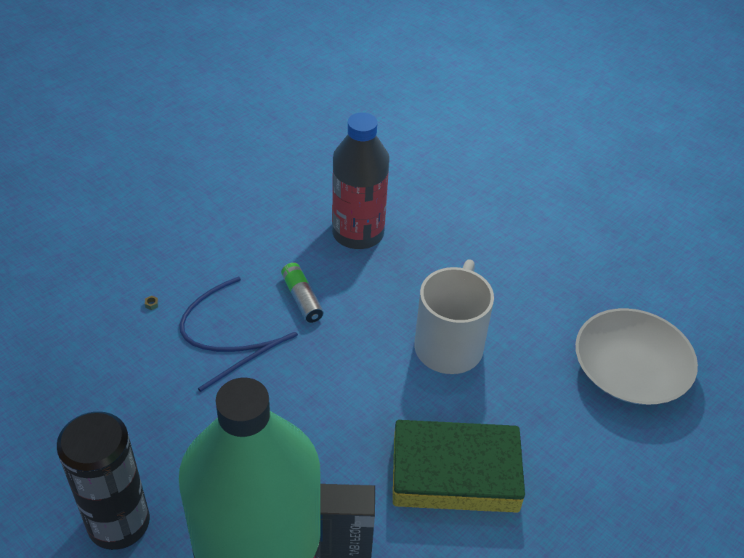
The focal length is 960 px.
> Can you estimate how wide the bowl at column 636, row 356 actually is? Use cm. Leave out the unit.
12
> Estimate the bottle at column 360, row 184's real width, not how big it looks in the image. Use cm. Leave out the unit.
6
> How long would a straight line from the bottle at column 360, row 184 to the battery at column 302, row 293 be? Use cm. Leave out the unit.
13
